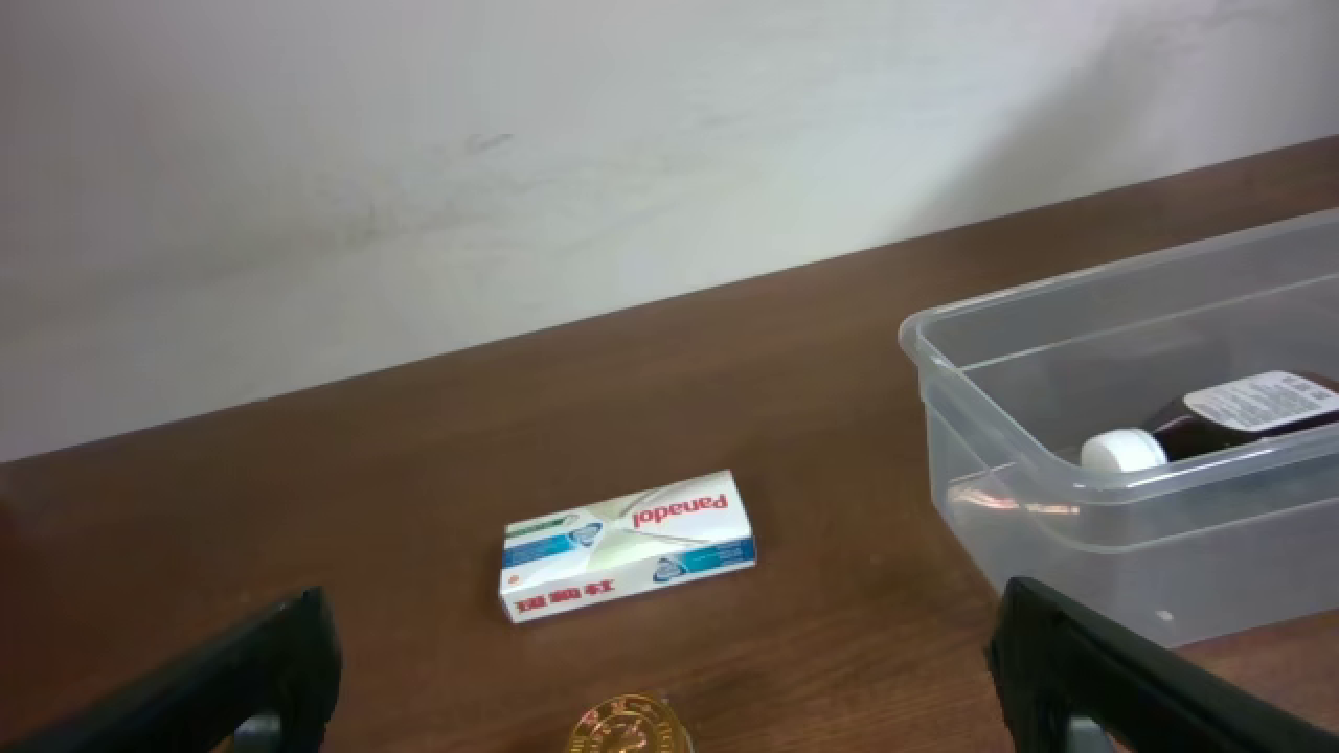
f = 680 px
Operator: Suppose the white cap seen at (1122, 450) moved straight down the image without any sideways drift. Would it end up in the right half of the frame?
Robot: yes
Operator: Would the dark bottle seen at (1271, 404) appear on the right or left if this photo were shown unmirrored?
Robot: right
